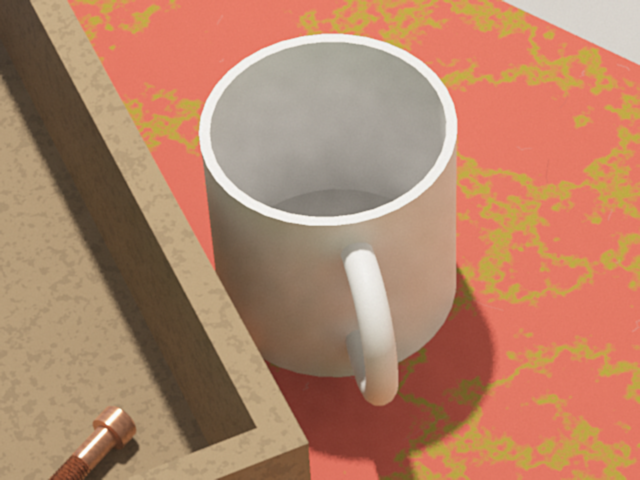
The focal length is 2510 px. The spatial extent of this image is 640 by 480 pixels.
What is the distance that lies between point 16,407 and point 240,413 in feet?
0.358

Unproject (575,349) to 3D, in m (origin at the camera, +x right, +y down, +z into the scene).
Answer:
(0.082, 0.035, 0.805)

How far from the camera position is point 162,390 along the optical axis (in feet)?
2.616

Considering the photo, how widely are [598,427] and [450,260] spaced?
0.070 metres

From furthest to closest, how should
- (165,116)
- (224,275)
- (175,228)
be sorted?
(165,116) > (224,275) > (175,228)

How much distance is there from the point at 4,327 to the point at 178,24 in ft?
0.486

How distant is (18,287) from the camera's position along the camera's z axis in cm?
82.6

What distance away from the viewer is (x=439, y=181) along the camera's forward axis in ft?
2.484

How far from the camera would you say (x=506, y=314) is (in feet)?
2.674

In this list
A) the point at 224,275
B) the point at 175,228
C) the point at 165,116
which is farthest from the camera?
the point at 165,116

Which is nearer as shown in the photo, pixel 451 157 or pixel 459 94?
pixel 451 157

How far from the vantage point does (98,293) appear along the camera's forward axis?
0.824 m

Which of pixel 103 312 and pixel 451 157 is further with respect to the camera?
pixel 103 312

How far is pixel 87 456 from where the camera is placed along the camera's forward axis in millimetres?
770

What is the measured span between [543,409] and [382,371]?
72 millimetres

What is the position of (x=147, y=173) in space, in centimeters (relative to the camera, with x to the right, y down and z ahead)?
(-5.2, -2.0, 76.0)

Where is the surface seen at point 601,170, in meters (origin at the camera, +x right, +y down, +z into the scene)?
(0.096, -0.024, 0.853)

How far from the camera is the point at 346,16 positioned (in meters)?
0.905

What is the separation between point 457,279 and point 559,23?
118.3 cm

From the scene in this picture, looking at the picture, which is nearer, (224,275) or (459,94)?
(224,275)

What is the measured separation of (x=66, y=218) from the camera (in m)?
0.845

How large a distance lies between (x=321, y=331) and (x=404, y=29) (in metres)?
0.158

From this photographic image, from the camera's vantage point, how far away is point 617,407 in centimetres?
79.0
